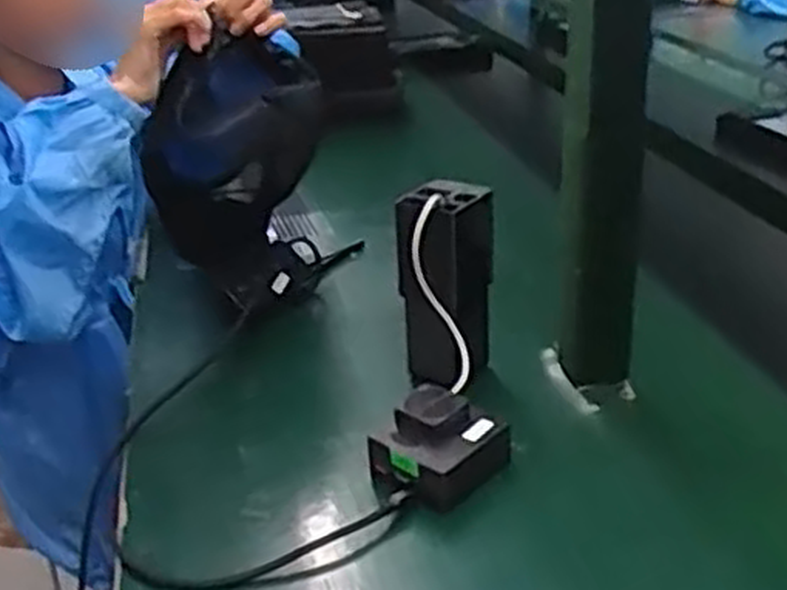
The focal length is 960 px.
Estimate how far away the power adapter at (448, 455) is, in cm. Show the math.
Edges: (367, 447), (511, 447)
Real size ≈ 9.9 cm
Size in the image = 511 - 367 = 144 px
Distance from the camera = focal length · real size / size in the image = 960 · 9.9 / 144 = 66.0 cm
